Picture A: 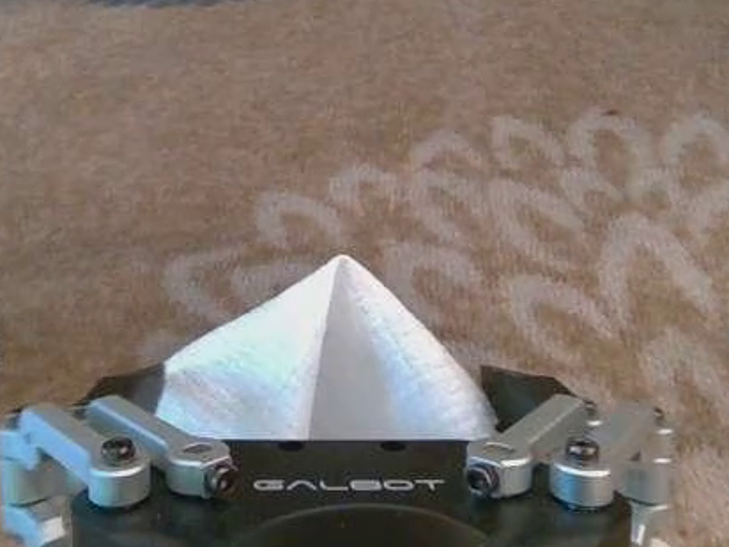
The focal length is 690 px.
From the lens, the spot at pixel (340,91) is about 411 millimetres away.
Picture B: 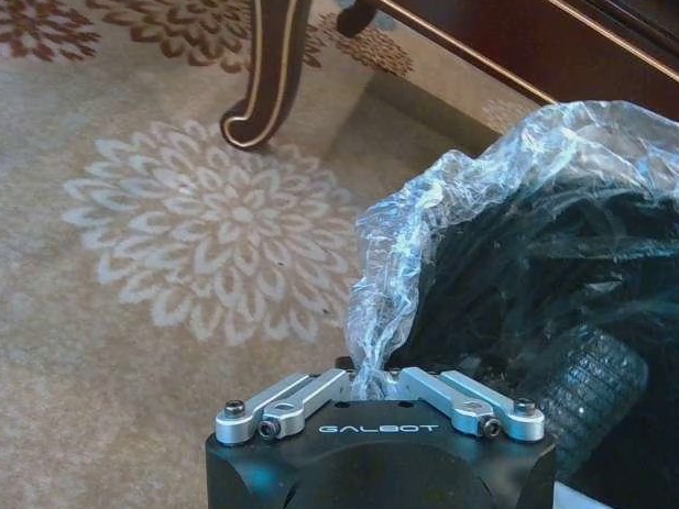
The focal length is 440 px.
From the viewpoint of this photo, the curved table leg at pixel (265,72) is 645 millimetres away.
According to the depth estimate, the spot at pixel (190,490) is 404 millimetres from the camera.
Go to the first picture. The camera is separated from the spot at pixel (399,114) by 389 millimetres.
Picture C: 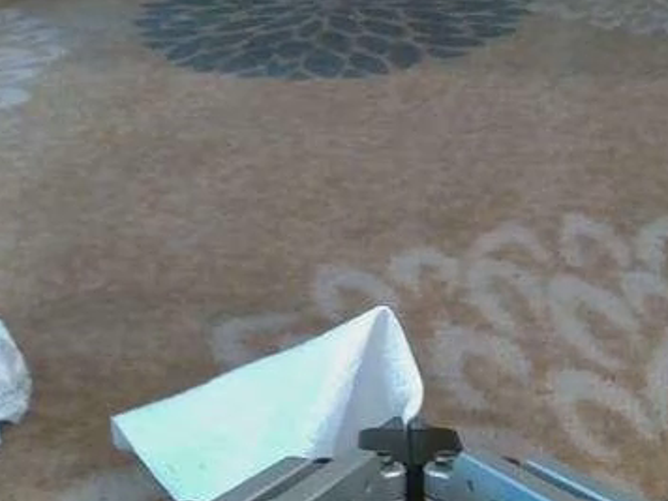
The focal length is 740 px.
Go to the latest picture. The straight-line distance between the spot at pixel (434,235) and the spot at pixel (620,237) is 95 millimetres.
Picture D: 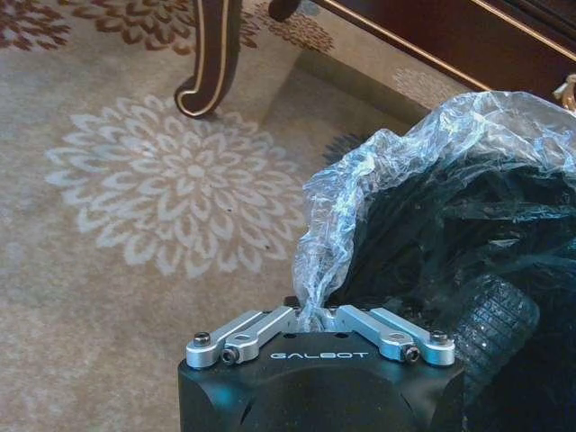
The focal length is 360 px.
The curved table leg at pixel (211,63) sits 644 millimetres from the camera.
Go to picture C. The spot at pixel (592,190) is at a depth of 411 millimetres.
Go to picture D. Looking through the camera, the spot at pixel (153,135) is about 661 millimetres away.
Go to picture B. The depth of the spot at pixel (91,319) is 468 millimetres.
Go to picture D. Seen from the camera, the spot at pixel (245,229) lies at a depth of 608 millimetres.
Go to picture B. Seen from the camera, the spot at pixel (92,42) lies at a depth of 764 millimetres.
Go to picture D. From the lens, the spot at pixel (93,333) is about 424 millimetres away.
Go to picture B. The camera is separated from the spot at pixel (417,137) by 1025 millimetres.
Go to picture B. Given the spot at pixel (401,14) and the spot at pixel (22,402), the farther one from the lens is the spot at pixel (401,14).
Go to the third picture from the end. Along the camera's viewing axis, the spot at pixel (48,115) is 622 millimetres out.
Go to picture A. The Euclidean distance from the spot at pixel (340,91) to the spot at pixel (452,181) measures 107 millimetres.
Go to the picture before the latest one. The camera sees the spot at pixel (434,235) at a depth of 385 millimetres.
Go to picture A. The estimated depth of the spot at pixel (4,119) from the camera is 412 millimetres.
